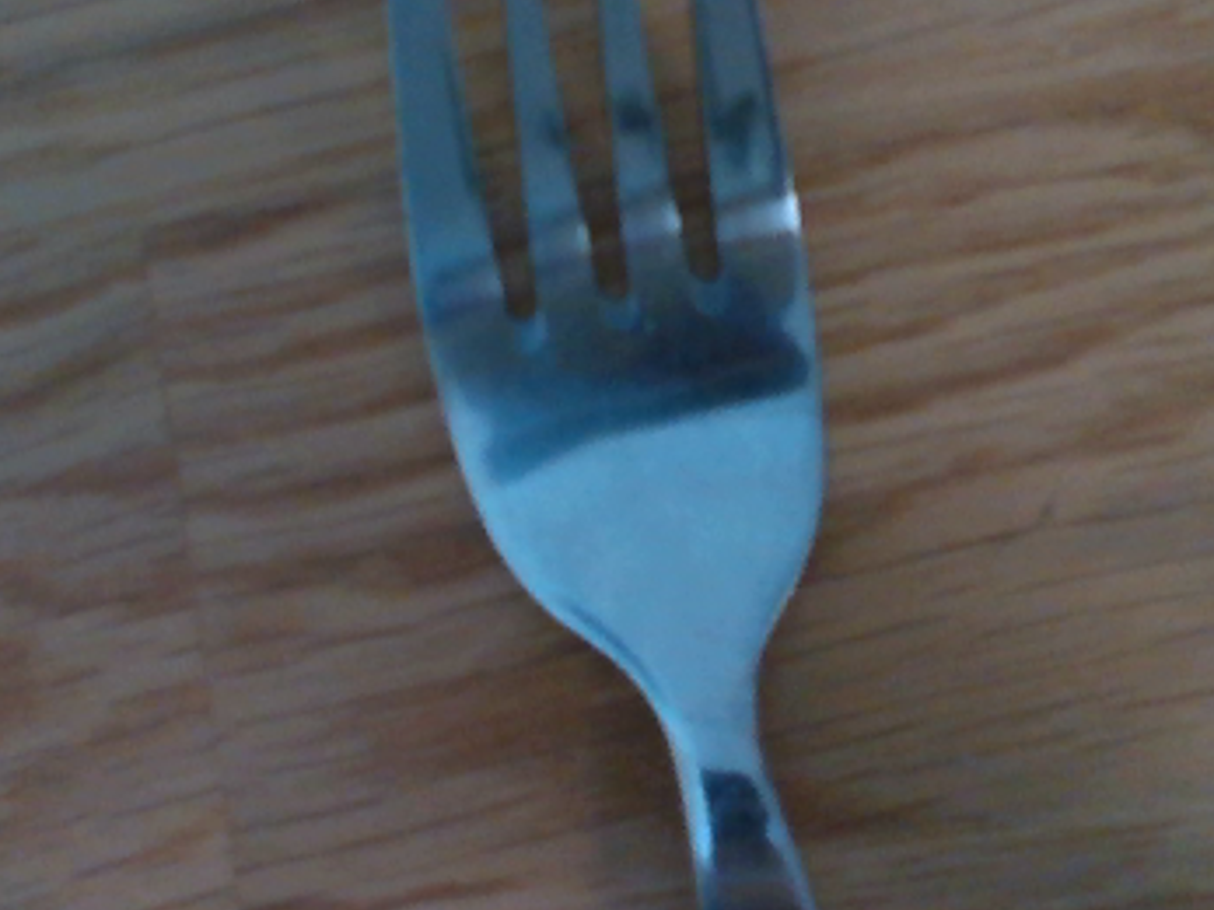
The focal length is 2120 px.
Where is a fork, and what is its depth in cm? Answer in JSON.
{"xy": [634, 432], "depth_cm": 14.9}
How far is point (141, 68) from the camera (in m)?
0.156
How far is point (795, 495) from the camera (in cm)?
14.9
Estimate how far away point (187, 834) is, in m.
0.152
